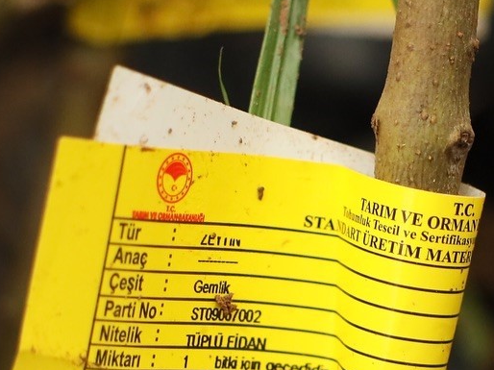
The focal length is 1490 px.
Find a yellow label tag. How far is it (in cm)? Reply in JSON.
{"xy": [243, 297], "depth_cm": 25.6}
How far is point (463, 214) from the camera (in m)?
0.237
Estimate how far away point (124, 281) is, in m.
0.257
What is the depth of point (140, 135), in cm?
26.0
